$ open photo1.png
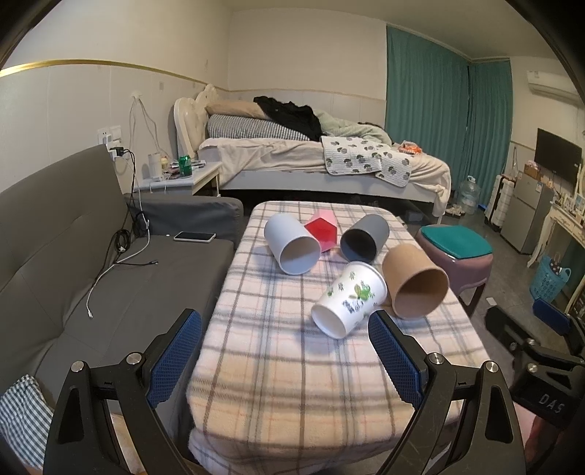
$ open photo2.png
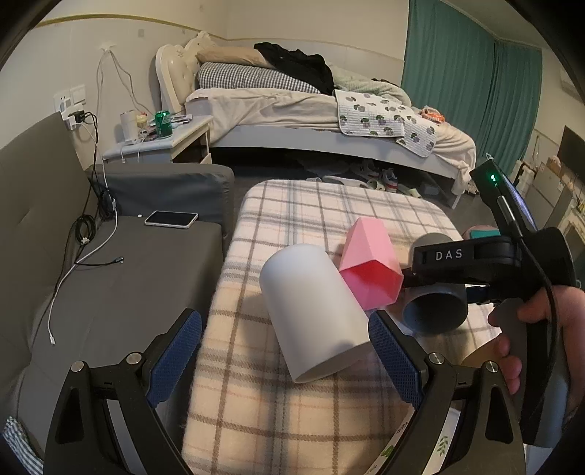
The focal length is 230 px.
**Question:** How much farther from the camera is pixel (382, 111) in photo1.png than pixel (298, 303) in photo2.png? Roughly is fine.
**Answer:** 2.2 metres

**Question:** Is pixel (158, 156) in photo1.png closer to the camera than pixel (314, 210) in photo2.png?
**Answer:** no

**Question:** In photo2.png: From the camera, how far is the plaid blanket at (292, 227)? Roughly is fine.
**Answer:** ~0.3 metres

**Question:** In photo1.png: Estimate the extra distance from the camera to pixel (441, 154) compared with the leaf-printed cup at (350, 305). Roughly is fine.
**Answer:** ~2.4 metres

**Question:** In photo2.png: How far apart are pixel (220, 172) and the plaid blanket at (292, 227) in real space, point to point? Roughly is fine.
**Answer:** ~0.4 metres

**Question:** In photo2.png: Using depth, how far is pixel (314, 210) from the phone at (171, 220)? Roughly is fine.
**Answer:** ~0.5 metres

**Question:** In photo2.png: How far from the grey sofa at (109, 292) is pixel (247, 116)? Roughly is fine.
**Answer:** ~1.1 metres

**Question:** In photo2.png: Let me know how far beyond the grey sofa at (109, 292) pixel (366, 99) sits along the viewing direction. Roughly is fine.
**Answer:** ~0.7 metres

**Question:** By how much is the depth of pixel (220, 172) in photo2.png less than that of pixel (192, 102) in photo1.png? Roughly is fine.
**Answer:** 0.8 metres

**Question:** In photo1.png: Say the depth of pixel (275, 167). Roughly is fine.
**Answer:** ~1.5 metres

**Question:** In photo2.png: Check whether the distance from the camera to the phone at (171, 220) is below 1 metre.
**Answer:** yes

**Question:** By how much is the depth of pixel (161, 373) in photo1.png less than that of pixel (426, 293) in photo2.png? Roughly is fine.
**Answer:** 0.1 metres

